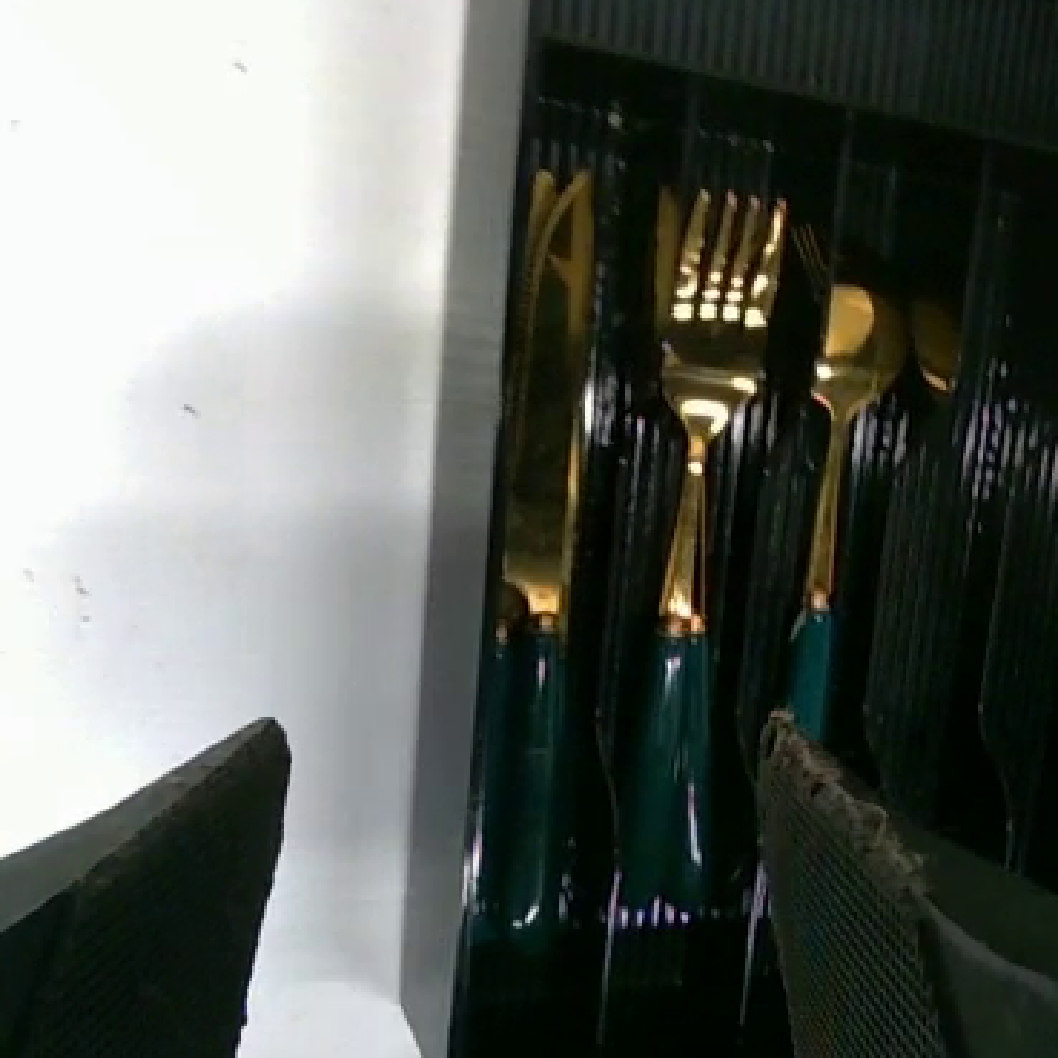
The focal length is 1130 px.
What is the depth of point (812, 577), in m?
0.314
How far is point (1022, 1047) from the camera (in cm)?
6.2
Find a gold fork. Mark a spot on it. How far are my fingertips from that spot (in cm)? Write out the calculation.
Where the fingertips would meet: pixel (516, 738), depth ~ 14.9 cm
Gold fork: pixel (723, 279), depth ~ 26.2 cm
Ahead = object depth - fingertip depth = 26.2 - 14.9 = 11.3 cm
Right of the fingertips ~ 4.4 cm
Down from the fingertips ~ -9.4 cm
Total distance = sqrt(ahead**2 + right**2 + down**2) = sqrt(11.3**2 + 4.4**2 + (-9.4)**2) = 15.3 cm
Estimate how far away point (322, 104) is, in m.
0.260
